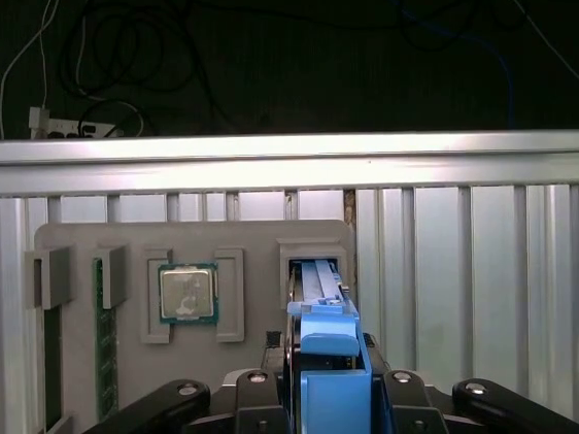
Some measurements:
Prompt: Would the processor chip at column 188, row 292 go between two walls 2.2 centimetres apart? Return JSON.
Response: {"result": false}

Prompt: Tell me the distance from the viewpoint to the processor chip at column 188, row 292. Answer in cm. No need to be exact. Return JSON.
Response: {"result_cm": 25}

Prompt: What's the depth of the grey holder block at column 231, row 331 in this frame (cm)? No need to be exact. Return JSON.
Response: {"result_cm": 26}

